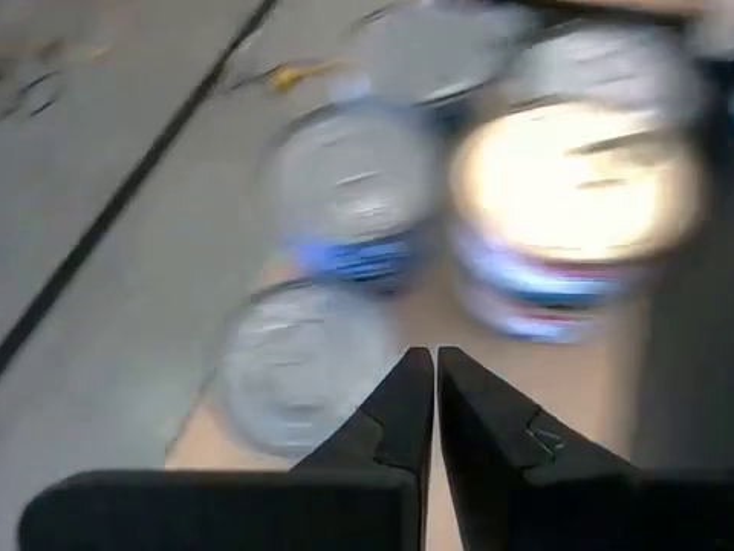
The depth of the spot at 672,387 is 0.360 m.
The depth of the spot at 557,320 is 0.216 m.
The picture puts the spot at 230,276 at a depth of 1.289 m.
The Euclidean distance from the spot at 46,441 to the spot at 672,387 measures 1.259 m.
